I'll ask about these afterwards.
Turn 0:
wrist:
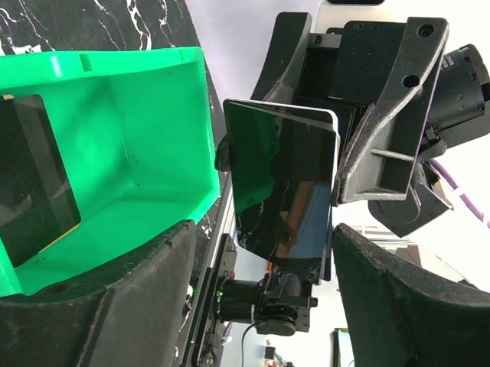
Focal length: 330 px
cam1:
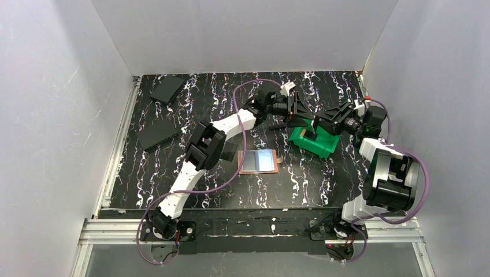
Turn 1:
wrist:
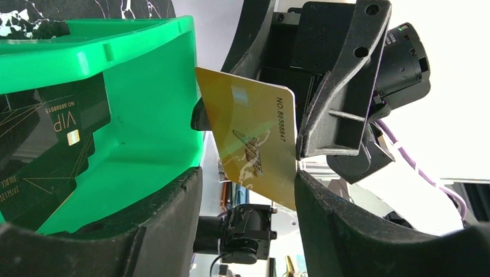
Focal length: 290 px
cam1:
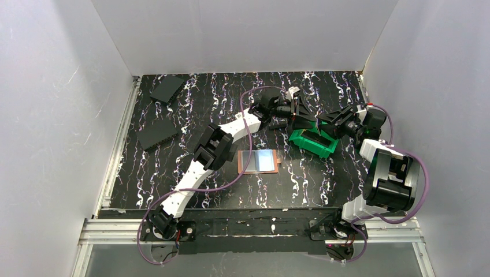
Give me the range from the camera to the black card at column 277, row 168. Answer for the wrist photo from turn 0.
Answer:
about 5.7 inches
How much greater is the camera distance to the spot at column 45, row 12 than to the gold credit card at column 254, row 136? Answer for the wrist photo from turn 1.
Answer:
about 1.4 inches
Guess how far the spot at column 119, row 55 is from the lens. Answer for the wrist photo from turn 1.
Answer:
about 4.6 inches
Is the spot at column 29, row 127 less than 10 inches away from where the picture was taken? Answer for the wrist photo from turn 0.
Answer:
yes
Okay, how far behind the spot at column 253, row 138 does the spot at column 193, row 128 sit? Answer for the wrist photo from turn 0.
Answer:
about 4.5 inches
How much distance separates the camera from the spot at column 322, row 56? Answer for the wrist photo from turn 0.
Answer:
about 8.7 inches
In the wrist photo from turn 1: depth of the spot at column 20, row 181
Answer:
about 6.0 inches
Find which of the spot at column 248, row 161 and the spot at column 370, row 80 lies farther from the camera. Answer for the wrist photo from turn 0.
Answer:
the spot at column 370, row 80
